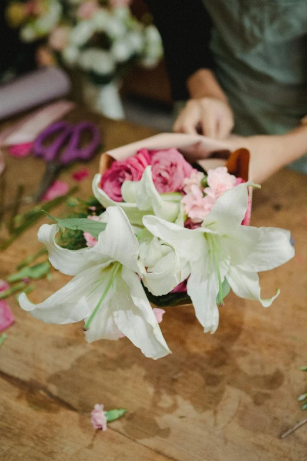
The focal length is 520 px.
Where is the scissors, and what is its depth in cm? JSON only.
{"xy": [67, 152], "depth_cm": 94.0}
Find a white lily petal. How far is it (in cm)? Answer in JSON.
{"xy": [137, 317], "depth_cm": 51.6}
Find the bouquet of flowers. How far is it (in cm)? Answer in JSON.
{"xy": [160, 242], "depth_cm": 51.7}
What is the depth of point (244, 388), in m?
0.614
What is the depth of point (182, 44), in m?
0.976
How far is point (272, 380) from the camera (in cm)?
62.0
